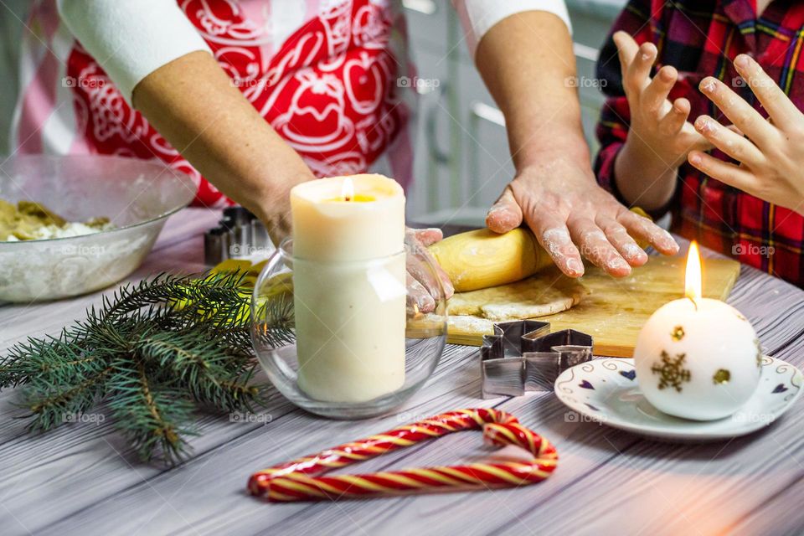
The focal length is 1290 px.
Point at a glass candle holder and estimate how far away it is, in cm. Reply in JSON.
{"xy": [347, 330], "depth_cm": 77.3}
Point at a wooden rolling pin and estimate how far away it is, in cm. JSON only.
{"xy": [493, 257], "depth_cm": 101.7}
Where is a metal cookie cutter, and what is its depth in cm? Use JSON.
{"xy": [528, 357], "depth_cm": 83.6}
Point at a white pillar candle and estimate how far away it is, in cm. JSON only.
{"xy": [349, 287], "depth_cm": 76.7}
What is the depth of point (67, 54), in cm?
132.6
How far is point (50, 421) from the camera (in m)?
0.806
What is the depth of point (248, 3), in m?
1.267
